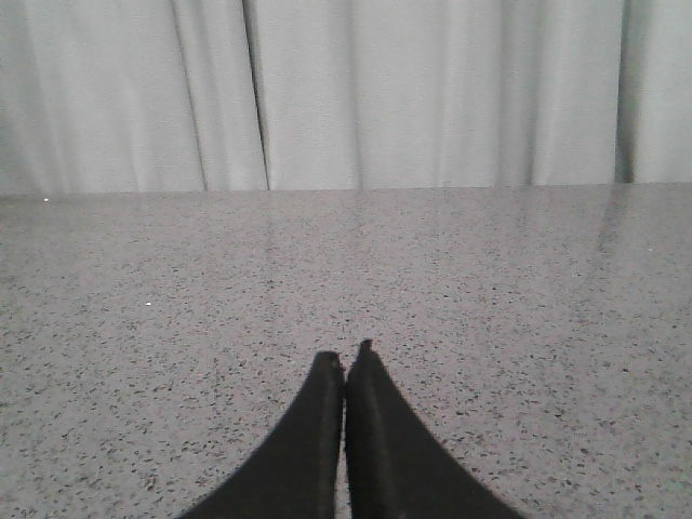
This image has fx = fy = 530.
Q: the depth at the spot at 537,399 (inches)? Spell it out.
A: ten inches
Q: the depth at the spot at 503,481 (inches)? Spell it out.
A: eight inches
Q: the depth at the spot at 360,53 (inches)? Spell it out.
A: twenty-three inches
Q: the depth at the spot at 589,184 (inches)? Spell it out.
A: twenty-four inches
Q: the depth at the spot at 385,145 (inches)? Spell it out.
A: twenty-five inches
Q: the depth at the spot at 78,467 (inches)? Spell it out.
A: nine inches
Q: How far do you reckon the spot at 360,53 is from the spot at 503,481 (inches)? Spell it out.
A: nineteen inches
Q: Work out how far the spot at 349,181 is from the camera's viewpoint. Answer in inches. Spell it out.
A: twenty-four inches
